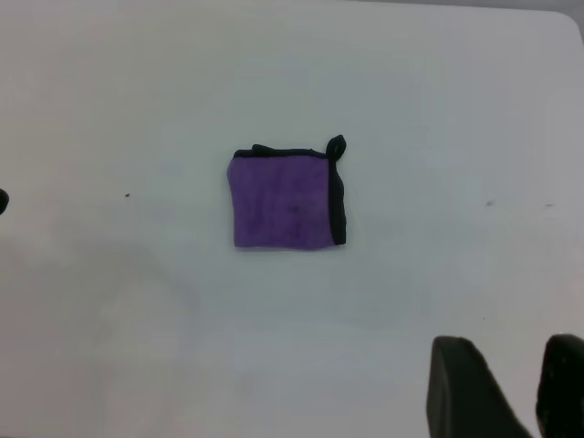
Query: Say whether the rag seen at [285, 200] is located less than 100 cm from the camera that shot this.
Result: Yep
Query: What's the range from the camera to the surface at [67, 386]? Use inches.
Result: I'd estimate 18.7 in.
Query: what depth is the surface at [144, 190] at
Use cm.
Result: It's roughly 58.3 cm from the lens.
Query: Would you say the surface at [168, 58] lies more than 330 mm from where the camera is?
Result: Yep
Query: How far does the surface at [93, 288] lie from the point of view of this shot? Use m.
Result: The depth is 0.524 m.
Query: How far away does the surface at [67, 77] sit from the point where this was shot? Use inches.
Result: Roughly 26.1 in from the viewpoint.
